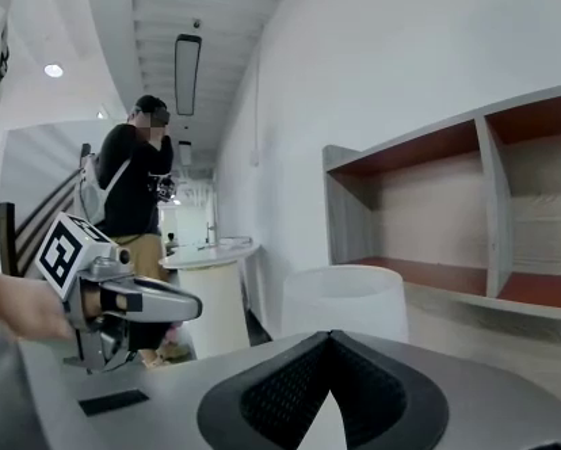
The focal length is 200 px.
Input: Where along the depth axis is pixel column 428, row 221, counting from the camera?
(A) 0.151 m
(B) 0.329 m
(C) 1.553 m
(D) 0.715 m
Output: B
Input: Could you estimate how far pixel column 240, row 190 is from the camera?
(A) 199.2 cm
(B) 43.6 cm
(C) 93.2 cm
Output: A
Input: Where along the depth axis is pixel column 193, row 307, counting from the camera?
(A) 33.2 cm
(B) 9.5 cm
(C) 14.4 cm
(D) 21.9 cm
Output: D
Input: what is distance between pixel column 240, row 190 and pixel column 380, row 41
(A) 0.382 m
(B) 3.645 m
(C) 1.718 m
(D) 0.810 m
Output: C
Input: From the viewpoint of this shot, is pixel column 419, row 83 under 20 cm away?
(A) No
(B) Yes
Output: A
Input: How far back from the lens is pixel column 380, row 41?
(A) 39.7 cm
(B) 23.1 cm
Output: A
